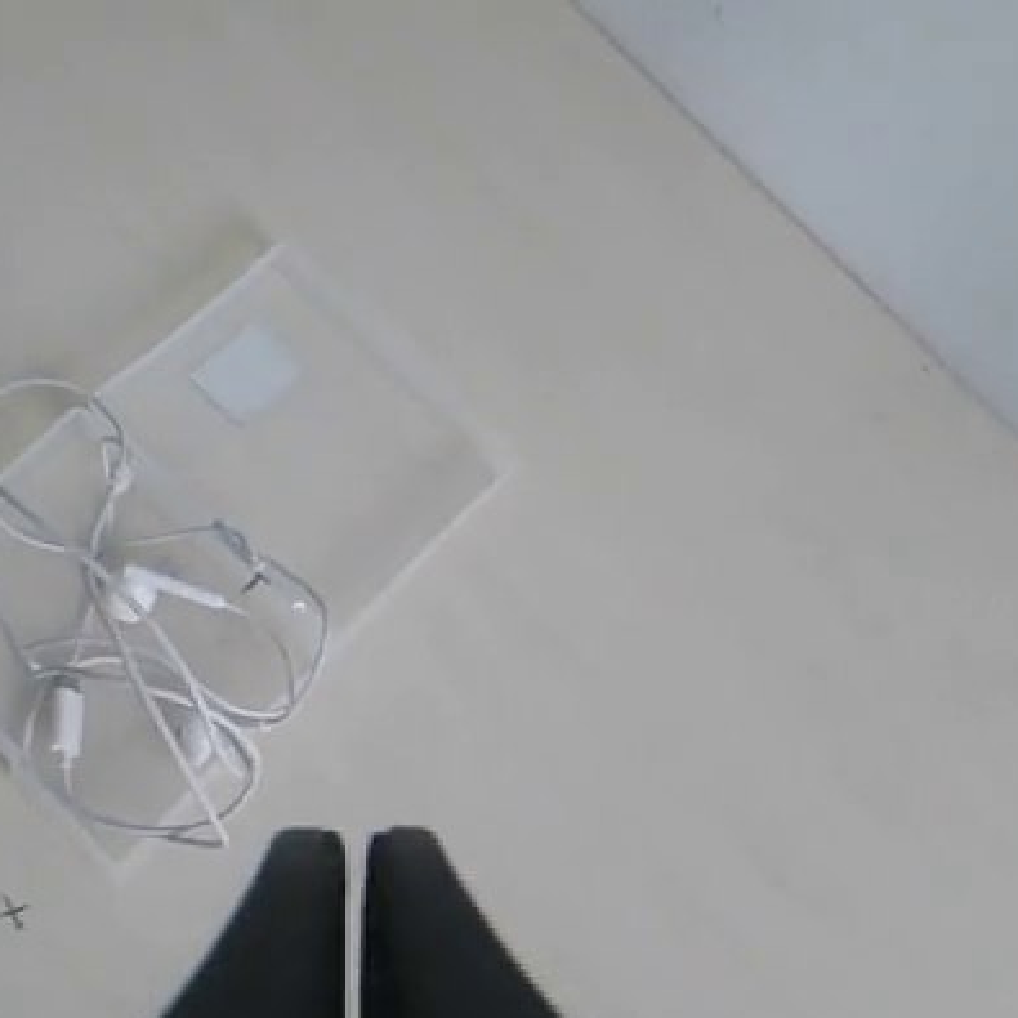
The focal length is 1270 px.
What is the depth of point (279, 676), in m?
0.394
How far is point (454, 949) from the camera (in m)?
0.092
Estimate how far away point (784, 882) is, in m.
0.405
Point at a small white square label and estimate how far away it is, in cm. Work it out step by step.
Position in the image: (253, 367)
Opposite edges: (222, 347), (275, 400)
Apparent span = √((275 − 222)² + (400 − 347)²) = 75 px
Physical span ≈ 2.5 cm
Depth = focal length × physical span ÷ apparent span = 1270 × 2.5 ÷ 75 = 42.3 cm
